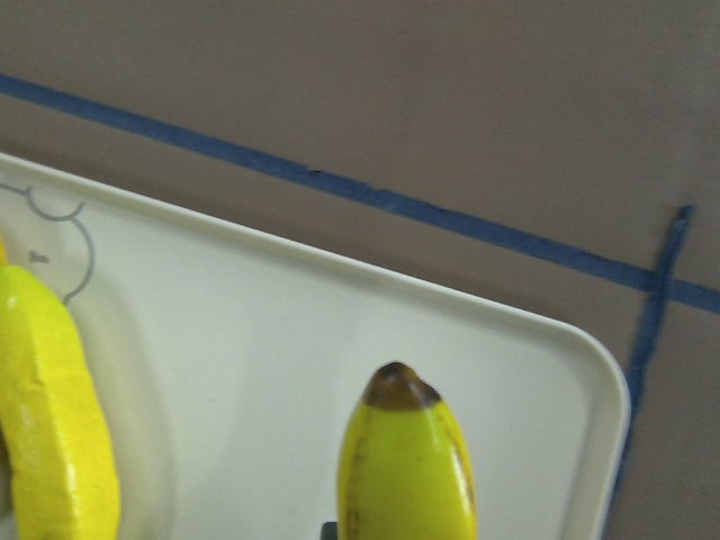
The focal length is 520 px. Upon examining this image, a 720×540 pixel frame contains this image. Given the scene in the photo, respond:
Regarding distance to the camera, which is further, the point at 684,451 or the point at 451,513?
the point at 684,451

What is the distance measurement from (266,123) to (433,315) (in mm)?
123

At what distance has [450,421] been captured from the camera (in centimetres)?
12.8

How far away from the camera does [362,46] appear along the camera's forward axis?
0.254 meters

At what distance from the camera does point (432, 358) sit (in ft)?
0.781

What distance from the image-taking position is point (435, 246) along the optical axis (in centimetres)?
24.4

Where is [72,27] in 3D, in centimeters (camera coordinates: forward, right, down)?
(26.7, -14.8, -12.6)

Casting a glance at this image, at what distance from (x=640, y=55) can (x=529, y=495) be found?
207 millimetres

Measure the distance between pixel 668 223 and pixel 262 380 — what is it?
0.652 ft

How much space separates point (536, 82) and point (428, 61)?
52 millimetres

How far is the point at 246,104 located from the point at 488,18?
12.3cm

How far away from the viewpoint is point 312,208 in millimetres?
250

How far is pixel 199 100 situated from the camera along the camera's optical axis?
258 millimetres

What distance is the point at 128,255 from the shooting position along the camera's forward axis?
25.5 cm

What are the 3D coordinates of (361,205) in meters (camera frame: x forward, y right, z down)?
(0.248, 0.001, -0.032)

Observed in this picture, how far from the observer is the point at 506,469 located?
0.231 m

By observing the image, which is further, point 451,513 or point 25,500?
point 25,500

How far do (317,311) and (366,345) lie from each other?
0.091 ft

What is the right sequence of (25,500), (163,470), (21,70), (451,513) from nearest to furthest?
(451,513)
(25,500)
(163,470)
(21,70)

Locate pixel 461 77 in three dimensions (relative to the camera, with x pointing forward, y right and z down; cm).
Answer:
(24.8, 4.8, -9.3)

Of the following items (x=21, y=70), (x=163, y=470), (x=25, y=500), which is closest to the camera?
(x=25, y=500)

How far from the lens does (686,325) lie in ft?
0.761

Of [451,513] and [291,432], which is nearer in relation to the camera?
[451,513]
